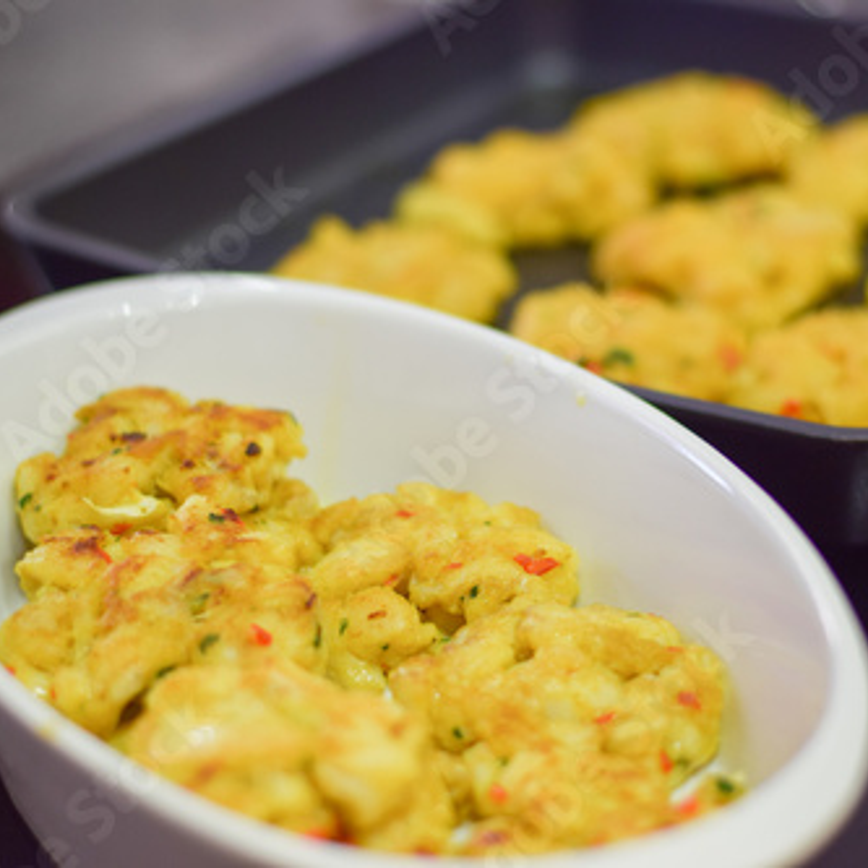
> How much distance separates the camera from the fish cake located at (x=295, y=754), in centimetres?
I'd estimate 42.2 cm.
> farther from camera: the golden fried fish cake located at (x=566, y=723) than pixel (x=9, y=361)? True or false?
False
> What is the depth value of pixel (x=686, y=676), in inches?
Roughly 18.6 in.
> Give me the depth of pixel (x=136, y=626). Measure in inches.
It's 18.3 in away.
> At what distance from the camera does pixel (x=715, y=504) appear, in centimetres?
Somewhere near 48.4 cm.
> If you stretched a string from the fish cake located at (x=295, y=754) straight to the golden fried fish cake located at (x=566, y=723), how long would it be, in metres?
They're about 0.072 m apart.
